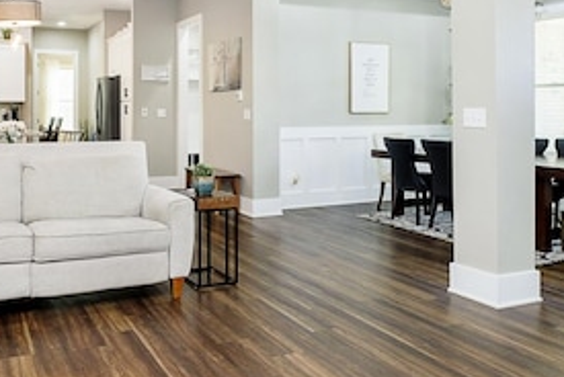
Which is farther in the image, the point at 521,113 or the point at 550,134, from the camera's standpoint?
the point at 550,134

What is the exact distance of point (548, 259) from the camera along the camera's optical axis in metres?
5.03

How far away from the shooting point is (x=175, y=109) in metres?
8.39

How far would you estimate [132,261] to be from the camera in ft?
11.6

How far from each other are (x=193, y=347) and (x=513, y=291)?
78.9 inches

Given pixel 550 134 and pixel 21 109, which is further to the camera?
pixel 21 109

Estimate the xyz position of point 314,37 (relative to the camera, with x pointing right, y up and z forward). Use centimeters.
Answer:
(39, 193, 726)

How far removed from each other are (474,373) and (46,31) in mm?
10613

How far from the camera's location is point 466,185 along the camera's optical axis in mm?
3942

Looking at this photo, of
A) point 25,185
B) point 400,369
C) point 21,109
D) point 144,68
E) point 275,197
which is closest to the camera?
point 400,369

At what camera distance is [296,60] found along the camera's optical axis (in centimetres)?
714

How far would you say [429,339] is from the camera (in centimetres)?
328

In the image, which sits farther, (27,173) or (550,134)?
(550,134)

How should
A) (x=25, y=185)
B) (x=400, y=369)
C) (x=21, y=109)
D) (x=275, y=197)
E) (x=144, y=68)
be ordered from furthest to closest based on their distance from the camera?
1. (x=21, y=109)
2. (x=144, y=68)
3. (x=275, y=197)
4. (x=25, y=185)
5. (x=400, y=369)

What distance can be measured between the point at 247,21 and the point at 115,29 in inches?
165

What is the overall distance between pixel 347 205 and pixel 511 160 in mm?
3762

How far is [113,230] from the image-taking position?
3452 millimetres

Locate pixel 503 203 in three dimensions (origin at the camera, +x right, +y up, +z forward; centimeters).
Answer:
(129, -6, 374)

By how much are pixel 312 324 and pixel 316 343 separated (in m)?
0.25

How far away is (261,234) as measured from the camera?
5.66 meters

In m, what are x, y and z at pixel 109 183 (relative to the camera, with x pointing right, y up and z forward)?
(-1.16, 0.04, 3.80)

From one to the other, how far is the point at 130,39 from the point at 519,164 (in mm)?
6032

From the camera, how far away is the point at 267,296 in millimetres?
3851
